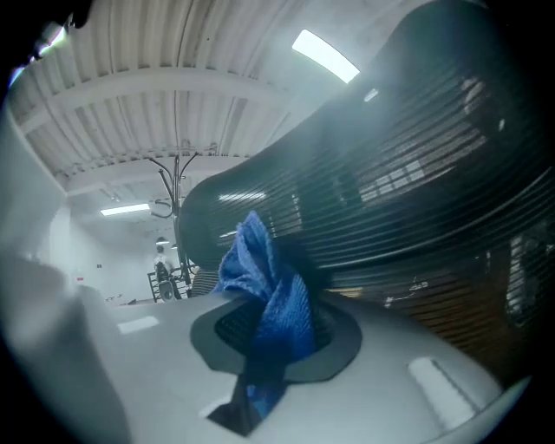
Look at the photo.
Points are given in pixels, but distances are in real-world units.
Query: Distance of point 198,114 relative to point 198,226?
Result: 2.13 metres.
Query: I'm trying to figure out if point 273,135 or point 208,118 is closer to the camera. Which?
Result: Point 208,118.
Query: How far does point 233,138 lie from the point of view of this shot?
Result: 2.01 metres.
Query: How far is point 208,118 away from point 273,135?
Result: 1.17 metres.
Query: Would you say point 198,226 is behind point 198,114, depth-wise, from the camera's view?
Result: Nope.
Query: Point 189,247 further away than point 307,103?
Result: Nope.
